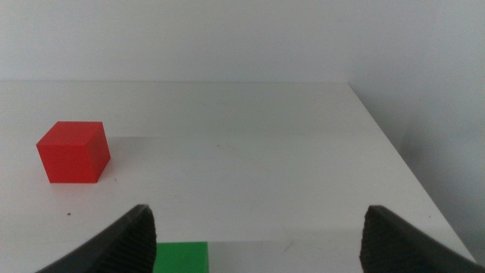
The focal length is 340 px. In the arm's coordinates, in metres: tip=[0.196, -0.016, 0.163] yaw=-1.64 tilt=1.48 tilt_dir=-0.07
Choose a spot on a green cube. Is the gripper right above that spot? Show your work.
Green cube: pixel (180, 256)
Spot straight below the gripper: below the picture
Offset right in the picture ≈ -0.049 m
Offset up in the picture ≈ 0.080 m
Picture right, in the arm's axes = (cos(yaw), sin(yaw)) = (cos(-1.64), sin(-1.64)) = (-0.069, -0.998)
Picture up, in the arm's axes = (-sin(yaw), cos(yaw)) = (0.998, -0.069)
Move = offset right · picture right + offset up · picture up = -0.049 · (-0.069, -0.998) + 0.080 · (0.998, -0.069) = (0.083, 0.043) m
Goal = tip + move = (0.196, -0.016) + (0.083, 0.043) = (0.279, 0.027) m
Length of the move = √(0.083² + 0.043²) = 0.093 m
Lined up (within 0.02 m)? 0.093 ≥ 0.02, so no
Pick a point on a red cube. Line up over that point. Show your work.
Red cube: pixel (73, 152)
Spot straight below the gripper: below the picture
Offset right in the picture ≈ -0.185 m
Offset up in the picture ≈ 0.222 m
Picture right, in the arm's axes = (cos(yaw), sin(yaw)) = (cos(-1.64), sin(-1.64)) = (-0.069, -0.998)
Picture up, in the arm's axes = (-sin(yaw), cos(yaw)) = (0.998, -0.069)
Move = offset right · picture right + offset up · picture up = -0.185 · (-0.069, -0.998) + 0.222 · (0.998, -0.069) = (0.234, 0.169) m
Goal = tip + move = (0.196, -0.016) + (0.234, 0.169) = (0.430, 0.153) m
Length of the move = √(0.234² + 0.169²) = 0.289 m
Lined up before the move (within 0.02 m)? 0.289 ≥ 0.02, so no
